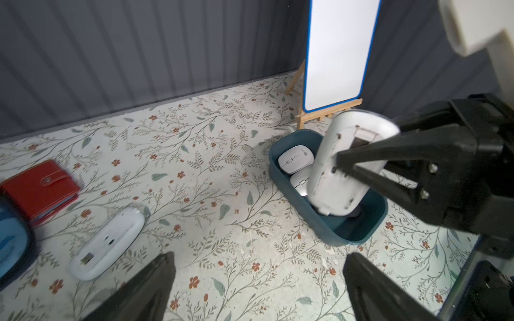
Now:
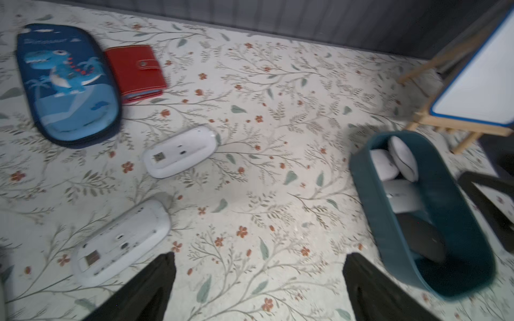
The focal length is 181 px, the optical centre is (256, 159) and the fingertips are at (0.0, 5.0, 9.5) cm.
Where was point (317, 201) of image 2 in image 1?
[253, 218]
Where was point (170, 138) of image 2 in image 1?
[96, 234]
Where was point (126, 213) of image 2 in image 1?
out of view
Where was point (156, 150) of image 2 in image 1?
[83, 254]
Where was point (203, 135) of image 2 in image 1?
[128, 216]
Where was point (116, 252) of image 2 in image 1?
out of view
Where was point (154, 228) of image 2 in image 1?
out of view
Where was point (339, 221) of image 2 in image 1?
[276, 224]
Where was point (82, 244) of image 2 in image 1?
out of view
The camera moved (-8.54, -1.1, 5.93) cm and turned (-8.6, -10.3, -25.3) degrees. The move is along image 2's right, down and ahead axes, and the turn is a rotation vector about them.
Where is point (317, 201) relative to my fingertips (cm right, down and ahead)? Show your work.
In image 1: (253, 218)
Lens distortion: small
Corrected for the turn = (253, 218) rotated by (8.6, 10.3, 25.3) degrees = (266, 190)
Disparity in x = 266 − 317 = -51 px
Pixels from centre = 266 − 256 = 10 px
Depth = (focal length × move right − pixels from centre × move ahead) / disparity = (181 × (-8.54) − 10 × 5.93) / (-51) = (-1545.74 − 59.3) / (-51) = -1605.04 / (-51) = 31.5 cm
Right of the camera ≈ 10.6 cm
Down from the camera ≈ 6.8 cm
Offset = (right, down, depth) − fingertips = (10.6, 6.8, 31.5) − (0.0, 5.0, 9.5) = (10.6, 1.8, 22.0) cm
Between the fingers? no
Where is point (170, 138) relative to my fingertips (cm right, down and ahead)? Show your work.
In image 1: (96, 234)
Lens distortion: small
Corrected for the turn = (96, 234) rotated by (8.6, 10.3, 25.3) degrees = (140, 140)
Disparity in x = 140 − 170 = -30 px
Pixels from centre = 140 − 256 = -116 px
Depth = (focal length × move right − pixels from centre × move ahead) / disparity = (181 × (-8.54) − (-116) × 5.93) / (-30) = (-1545.74 − (-687.88)) / (-30) = -857.86 / (-30) = 28.6 cm
Right of the camera = (x − centre x) × depth / focal length = (170 − 256) × 28.6 / 181 = -13.6 cm
Down from the camera = (y − centre y) × depth / focal length = (138 − 159) × 28.6 / 181 = -3.3 cm
Offset = (right, down, depth) − fingertips = (-13.6, -3.3, 28.6) − (0.0, 5.0, 9.5) = (-13.6, -8.3, 19.1) cm
Between the fingers? no
